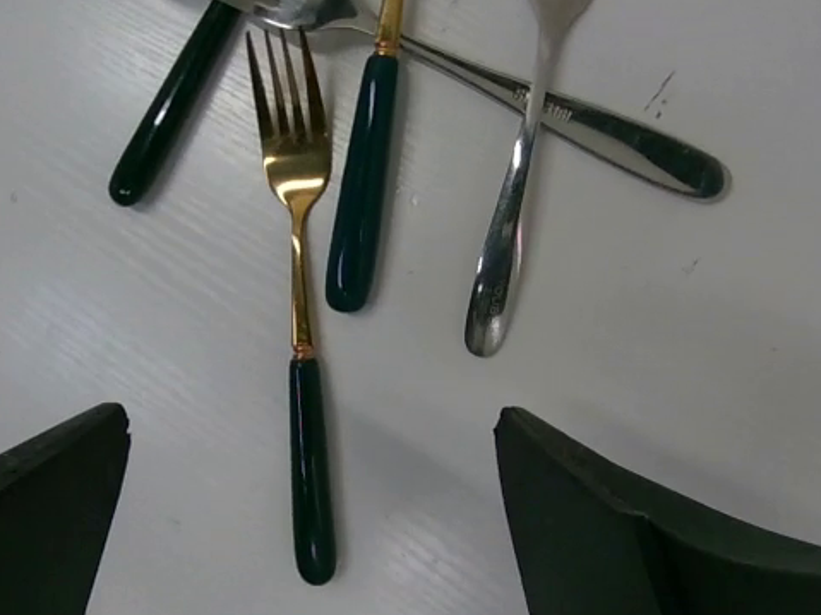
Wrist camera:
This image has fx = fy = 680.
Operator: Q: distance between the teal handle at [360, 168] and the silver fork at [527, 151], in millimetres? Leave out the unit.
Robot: 53
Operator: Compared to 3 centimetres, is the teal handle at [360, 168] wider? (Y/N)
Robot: N.
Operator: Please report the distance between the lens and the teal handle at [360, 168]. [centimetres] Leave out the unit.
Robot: 21.9
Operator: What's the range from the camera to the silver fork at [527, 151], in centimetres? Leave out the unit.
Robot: 21.3
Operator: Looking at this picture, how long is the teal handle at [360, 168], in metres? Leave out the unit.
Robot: 0.083
